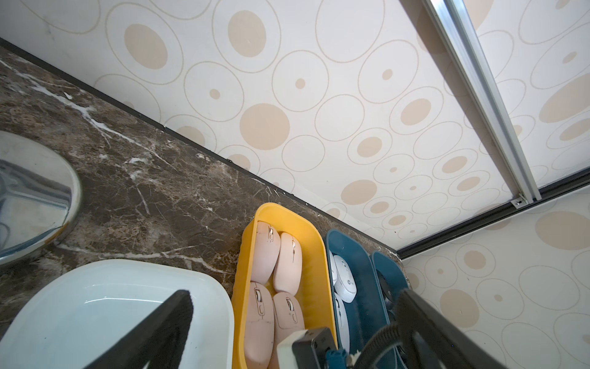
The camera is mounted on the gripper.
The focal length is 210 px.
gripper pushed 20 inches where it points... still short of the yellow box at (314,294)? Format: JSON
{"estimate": false}
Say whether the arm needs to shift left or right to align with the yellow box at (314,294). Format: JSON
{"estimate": "right"}
